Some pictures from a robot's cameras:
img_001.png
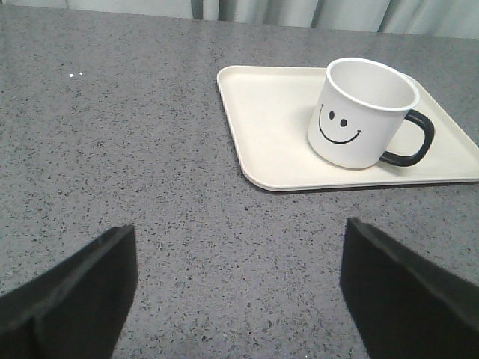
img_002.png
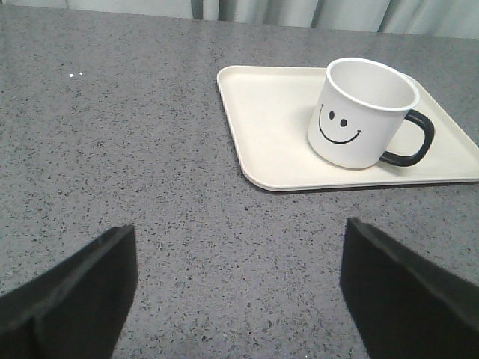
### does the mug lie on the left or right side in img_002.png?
right

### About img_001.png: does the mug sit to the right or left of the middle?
right

